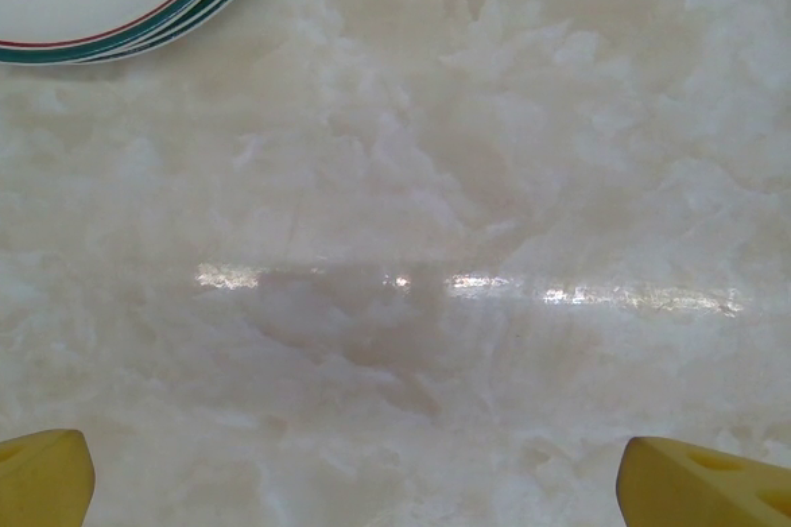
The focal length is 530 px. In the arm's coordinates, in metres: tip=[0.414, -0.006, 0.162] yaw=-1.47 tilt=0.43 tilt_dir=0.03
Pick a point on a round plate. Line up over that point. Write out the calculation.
Round plate: pixel (23, 6)
Where the gripper would land: (344, 335)
Offset right in the image: about -0.134 m
Offset up in the image: about 0.139 m
Image right, in the arm's axes = (cos(yaw), sin(yaw)) = (cos(-1.47), sin(-1.47)) = (0.101, -0.995)
Image up, in the arm's axes = (-sin(yaw), cos(yaw)) = (0.995, 0.101)
Move = offset right * image right + offset up * image up = -0.134 * (0.101, -0.995) + 0.139 * (0.995, 0.101) = (0.125, 0.147) m
New position = tip + move = (0.414, -0.006) + (0.125, 0.147) = (0.539, 0.141) m
Distance to move = sqrt(0.125^2 + 0.147^2) = 0.193 m
Lined up before the move (within 0.02 m)? 0.193 >= 0.02, so no
